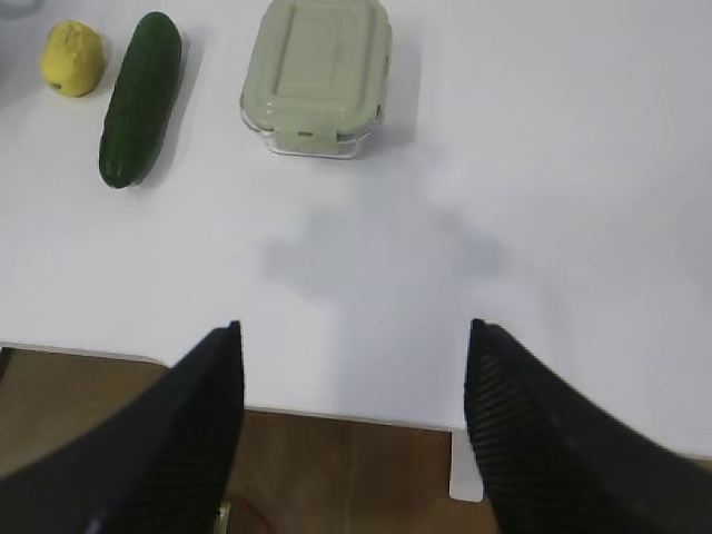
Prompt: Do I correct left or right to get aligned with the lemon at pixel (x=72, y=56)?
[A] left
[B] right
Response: [A]

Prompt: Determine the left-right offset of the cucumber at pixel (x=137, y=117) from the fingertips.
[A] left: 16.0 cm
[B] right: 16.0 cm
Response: [A]

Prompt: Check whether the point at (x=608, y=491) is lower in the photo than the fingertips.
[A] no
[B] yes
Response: [B]

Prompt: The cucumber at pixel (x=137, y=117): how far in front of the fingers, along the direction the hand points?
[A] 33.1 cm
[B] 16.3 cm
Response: [A]

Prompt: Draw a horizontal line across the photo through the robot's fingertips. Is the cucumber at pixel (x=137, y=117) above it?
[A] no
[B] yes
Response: [B]

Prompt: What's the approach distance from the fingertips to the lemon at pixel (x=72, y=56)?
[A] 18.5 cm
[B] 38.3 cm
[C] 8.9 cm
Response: [B]

